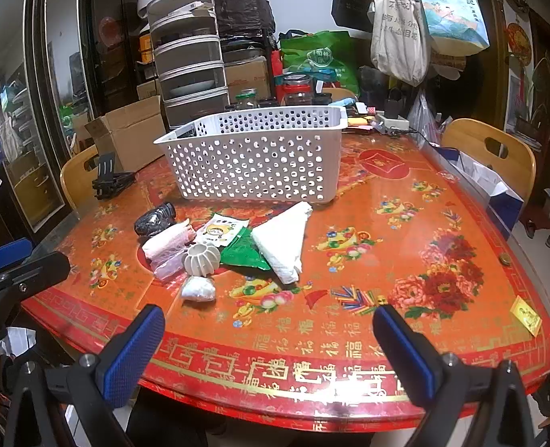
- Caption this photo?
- A gripper reaches toward a cluttered table with a floral covering, a white basket and a few small items.
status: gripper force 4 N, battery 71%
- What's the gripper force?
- 4 N
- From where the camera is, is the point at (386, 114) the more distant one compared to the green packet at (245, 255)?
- yes
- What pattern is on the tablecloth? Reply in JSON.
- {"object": "tablecloth", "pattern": "floral"}
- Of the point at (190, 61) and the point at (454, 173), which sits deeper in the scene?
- the point at (190, 61)
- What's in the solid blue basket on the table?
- The basket on the table is white with holes in its sides, not solid blue, and its contents can't be seen from here.
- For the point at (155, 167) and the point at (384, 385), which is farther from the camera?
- the point at (155, 167)
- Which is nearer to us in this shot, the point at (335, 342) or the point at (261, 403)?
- the point at (261, 403)
